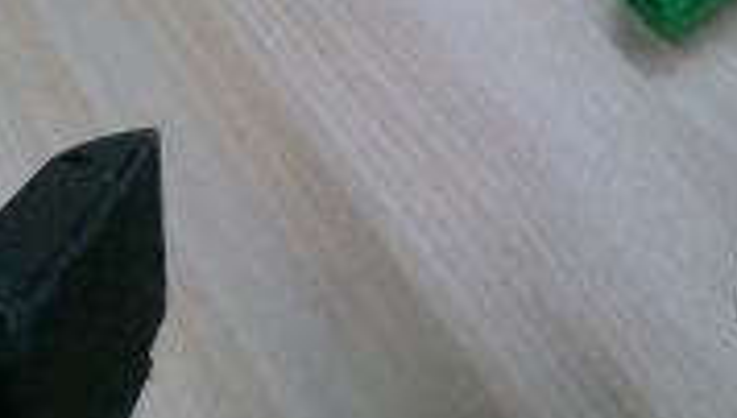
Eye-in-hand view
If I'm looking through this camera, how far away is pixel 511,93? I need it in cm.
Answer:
15.5
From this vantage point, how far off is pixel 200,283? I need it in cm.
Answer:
14.9
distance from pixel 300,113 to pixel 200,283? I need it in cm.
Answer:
3.4
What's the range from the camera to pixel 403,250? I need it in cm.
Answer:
14.7
